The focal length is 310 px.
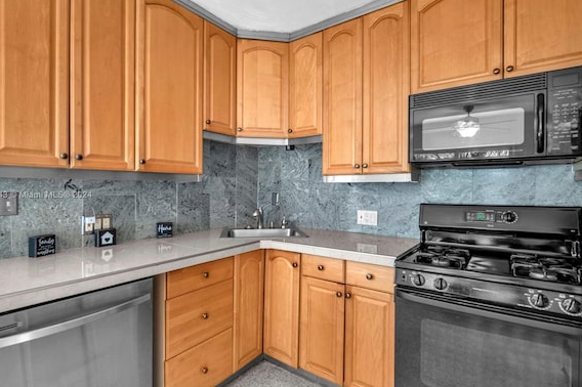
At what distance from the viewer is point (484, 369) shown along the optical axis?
4.43 feet

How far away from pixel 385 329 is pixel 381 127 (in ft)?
3.96

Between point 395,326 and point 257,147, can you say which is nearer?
point 395,326

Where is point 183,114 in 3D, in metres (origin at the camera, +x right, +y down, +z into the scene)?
(-0.69, -0.51, 2.01)

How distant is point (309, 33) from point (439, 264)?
185 centimetres

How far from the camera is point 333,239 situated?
2189mm

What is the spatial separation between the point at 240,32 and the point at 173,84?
0.81m

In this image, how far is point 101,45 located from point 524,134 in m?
2.16

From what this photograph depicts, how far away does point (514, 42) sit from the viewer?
5.26 feet

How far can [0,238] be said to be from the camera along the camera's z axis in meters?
1.50

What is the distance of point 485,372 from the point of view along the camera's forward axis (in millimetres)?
1349

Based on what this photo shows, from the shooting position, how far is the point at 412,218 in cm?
221

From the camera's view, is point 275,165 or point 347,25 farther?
point 275,165

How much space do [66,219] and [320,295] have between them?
1.53 metres

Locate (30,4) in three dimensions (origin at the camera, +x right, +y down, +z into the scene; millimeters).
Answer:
(-1132, -820, 1355)

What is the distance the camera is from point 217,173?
2.63 metres

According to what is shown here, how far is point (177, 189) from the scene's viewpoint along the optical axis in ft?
7.65

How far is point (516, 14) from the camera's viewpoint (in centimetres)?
160

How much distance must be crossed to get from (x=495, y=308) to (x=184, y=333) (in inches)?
59.1

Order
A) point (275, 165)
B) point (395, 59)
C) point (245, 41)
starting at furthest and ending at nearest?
1. point (275, 165)
2. point (245, 41)
3. point (395, 59)

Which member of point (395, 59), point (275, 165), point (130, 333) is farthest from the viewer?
point (275, 165)

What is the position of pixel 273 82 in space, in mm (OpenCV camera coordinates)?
(-140, -869, 2450)

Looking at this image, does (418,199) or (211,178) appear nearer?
(418,199)
